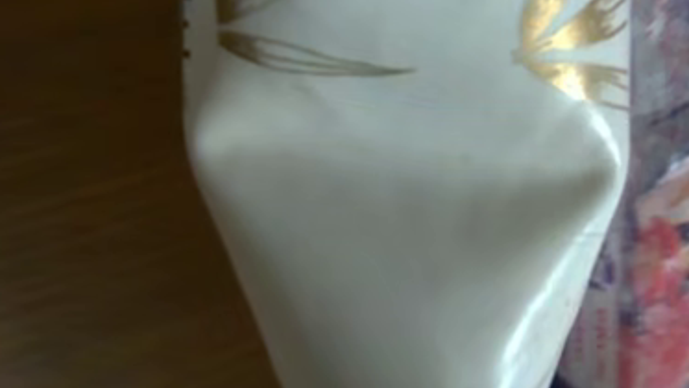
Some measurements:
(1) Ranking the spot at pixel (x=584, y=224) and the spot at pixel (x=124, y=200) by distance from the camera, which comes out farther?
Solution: The spot at pixel (x=124, y=200)
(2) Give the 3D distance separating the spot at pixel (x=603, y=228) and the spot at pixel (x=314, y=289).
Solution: 0.049 metres
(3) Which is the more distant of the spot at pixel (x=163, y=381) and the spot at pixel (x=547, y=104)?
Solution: The spot at pixel (x=163, y=381)
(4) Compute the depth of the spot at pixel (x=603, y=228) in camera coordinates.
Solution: 0.096 metres
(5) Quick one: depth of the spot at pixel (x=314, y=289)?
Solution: 0.090 metres
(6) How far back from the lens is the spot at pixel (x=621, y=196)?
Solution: 0.096 metres
